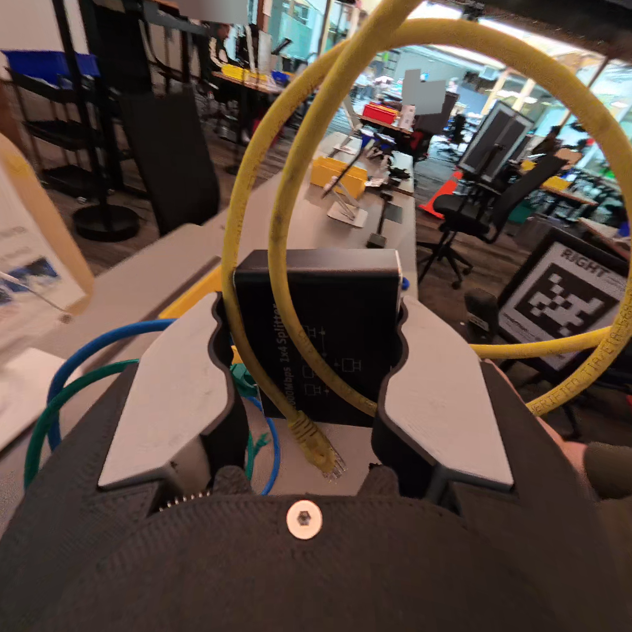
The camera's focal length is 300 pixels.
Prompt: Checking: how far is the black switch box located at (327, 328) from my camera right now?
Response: 11.5 cm

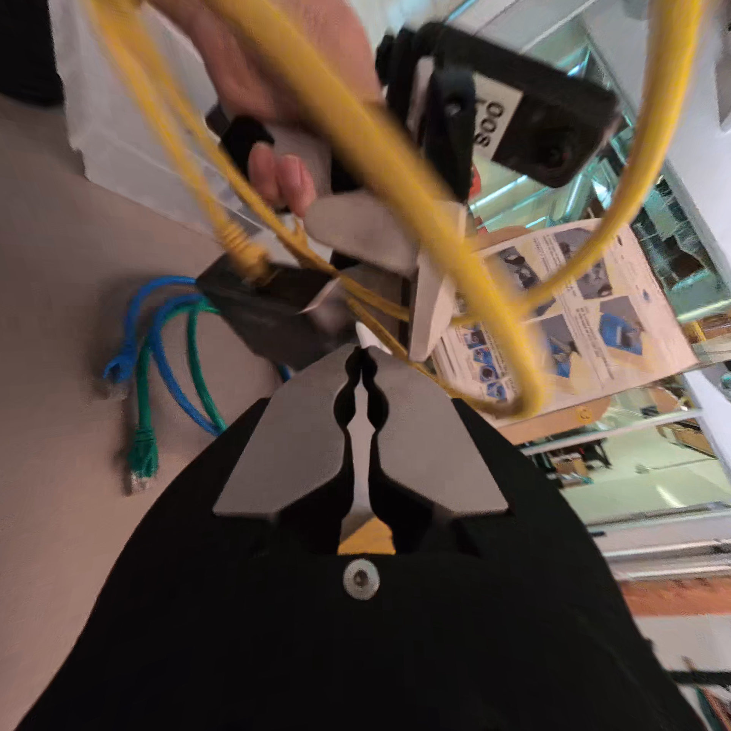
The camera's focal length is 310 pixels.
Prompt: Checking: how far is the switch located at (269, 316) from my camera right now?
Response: 11.1 cm

